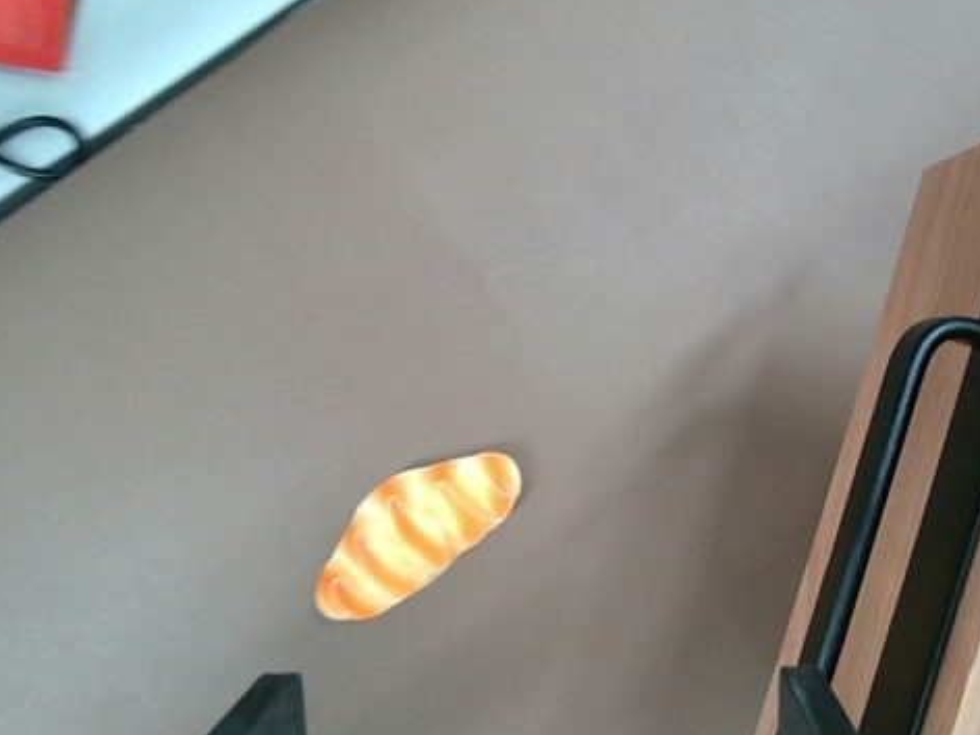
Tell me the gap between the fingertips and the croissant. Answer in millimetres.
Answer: 306
